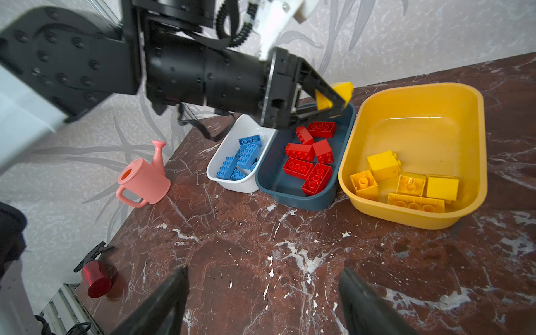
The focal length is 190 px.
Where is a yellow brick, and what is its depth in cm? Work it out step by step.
Location: (442, 189)
Opposite edges: (441, 198), (443, 175)
Size in the image = √((443 − 441)² + (198 − 175)²) = 23 px
Actual size ≈ 3.1 cm
Distance from the camera = focal length × actual size / size in the image = 190 × 3.1 / 23 = 25.6 cm
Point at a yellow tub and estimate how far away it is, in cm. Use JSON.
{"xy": [423, 121], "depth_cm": 36.6}
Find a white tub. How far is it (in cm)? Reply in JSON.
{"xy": [246, 128], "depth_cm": 58.8}
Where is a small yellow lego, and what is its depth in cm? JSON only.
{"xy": [384, 164], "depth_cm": 32.0}
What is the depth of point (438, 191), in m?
0.273
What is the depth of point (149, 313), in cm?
6.5
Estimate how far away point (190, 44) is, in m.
0.174
